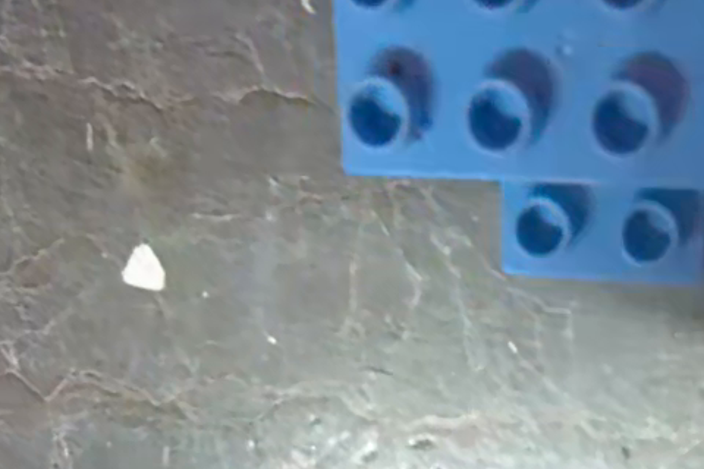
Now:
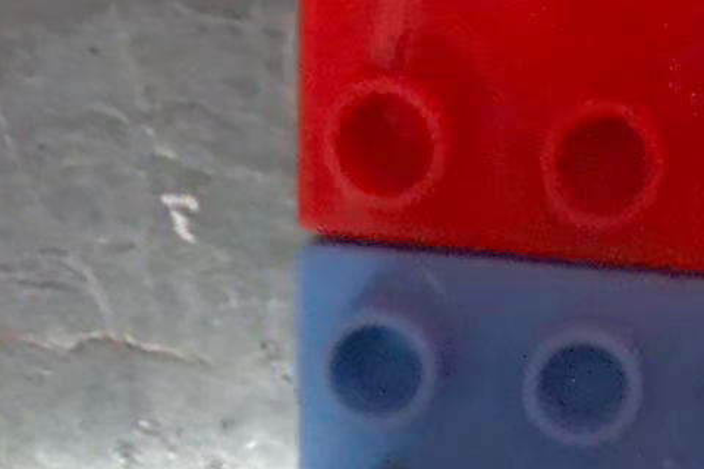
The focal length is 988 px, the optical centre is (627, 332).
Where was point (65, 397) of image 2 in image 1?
[238, 138]
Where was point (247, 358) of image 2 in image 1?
hidden
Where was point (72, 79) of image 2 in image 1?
out of view
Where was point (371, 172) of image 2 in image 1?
out of view
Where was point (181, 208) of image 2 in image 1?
out of view
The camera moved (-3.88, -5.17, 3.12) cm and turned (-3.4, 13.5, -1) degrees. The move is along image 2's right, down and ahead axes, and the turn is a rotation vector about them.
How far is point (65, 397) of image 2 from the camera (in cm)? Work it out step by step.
Match in image 1: (238, 138)
Lens distortion: small, but non-square pixels can throw off triangulation
Depth by eye ≈ 12.2 cm
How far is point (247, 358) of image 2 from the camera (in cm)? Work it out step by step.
Match in image 1: hidden, so can't triangulate
Depth by eye ≈ 12.1 cm
